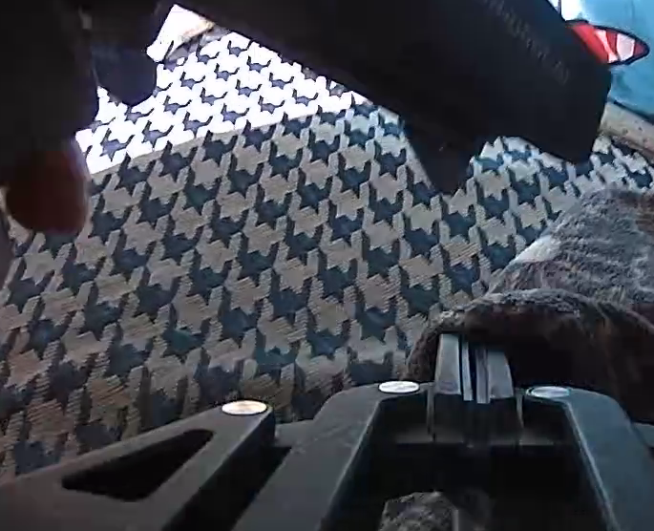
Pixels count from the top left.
Operator: From this vantage point, how far off is pixel 238,368?
Robot: Around 231 mm.
Operator: What's the z-distance of pixel 447,54 from the camera?
Robot: Around 98 mm.
Operator: How far away does pixel 371,371 sit from the point where this was shot?
Robot: Around 230 mm.
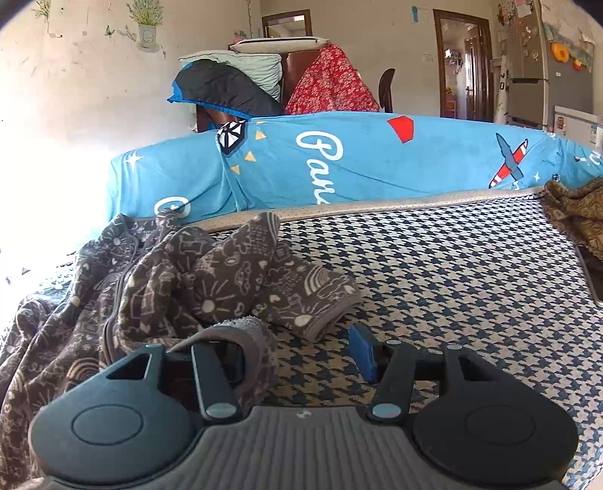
Operator: From this vantage point, how far off is pixel 184,178?
Robot: Around 465 mm.
Operator: What's the z-distance of pixel 329,327 from the camera?
Robot: Around 266 mm.
Operator: How far away does pixel 323,117 sit from the point where this was shot?
Robot: Around 475 mm.
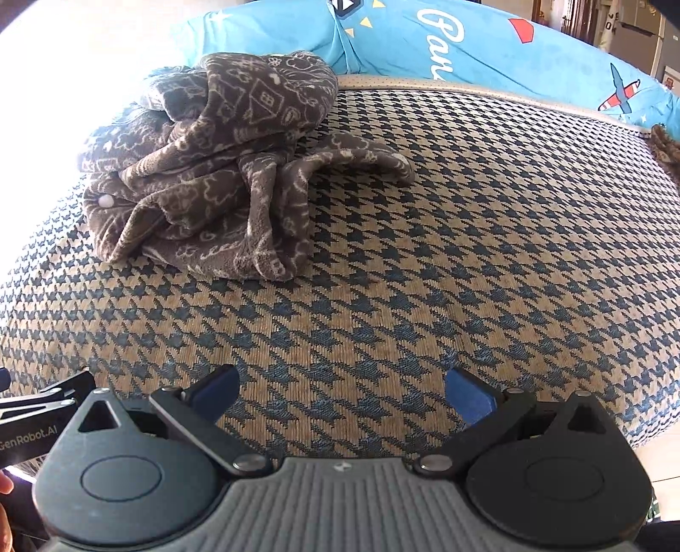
Operator: From this vantage point, how far off is pixel 176,235?
Robot: Around 206 mm.
Operator: What's the z-distance of pixel 511,138 from the camera?
Robot: Around 316 mm.
Operator: How far away does pixel 241,165 sit from the point where this was shot?
Robot: Around 212 mm.
